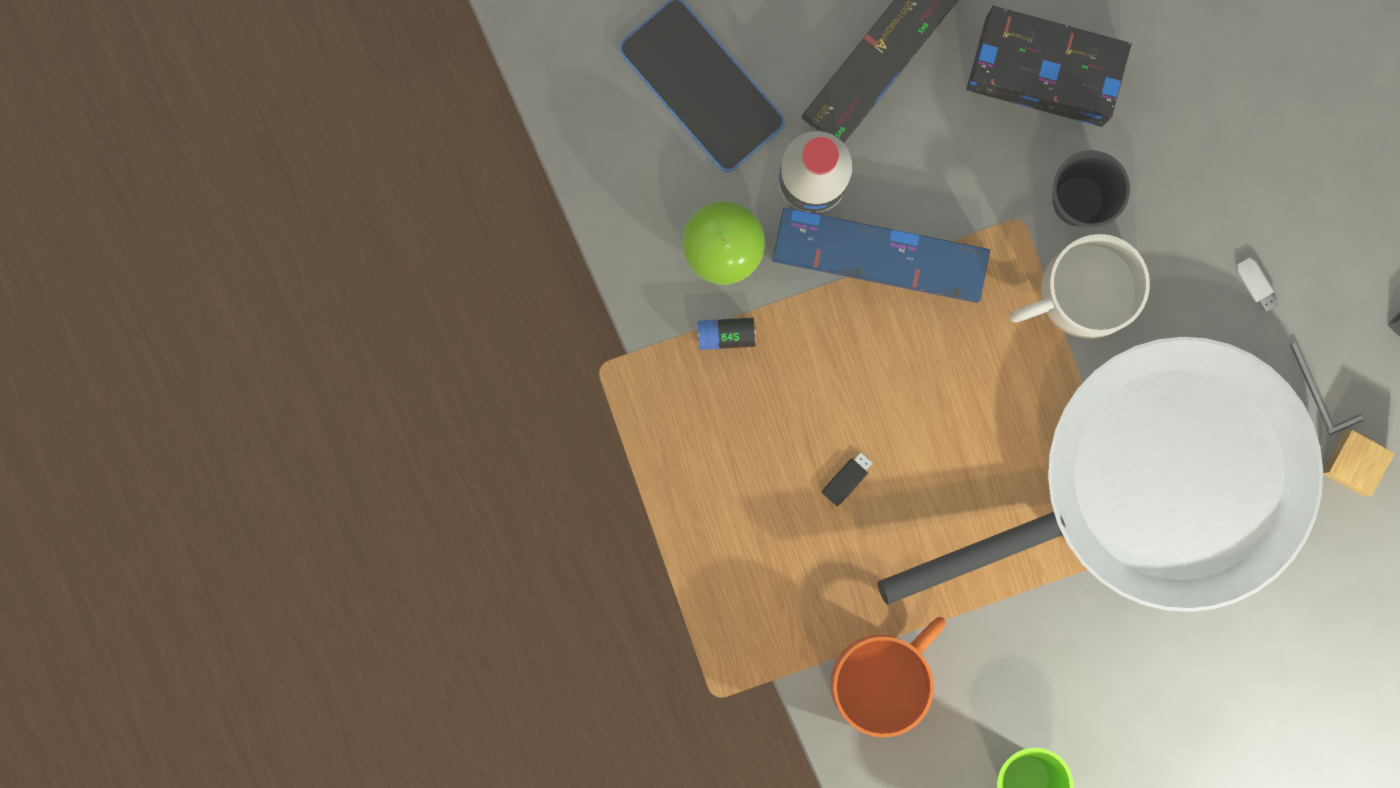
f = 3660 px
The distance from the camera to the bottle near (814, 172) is 9.9 ft.
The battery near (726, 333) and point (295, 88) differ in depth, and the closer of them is the battery near (726, 333).
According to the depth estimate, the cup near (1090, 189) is 10.6 ft from the camera.
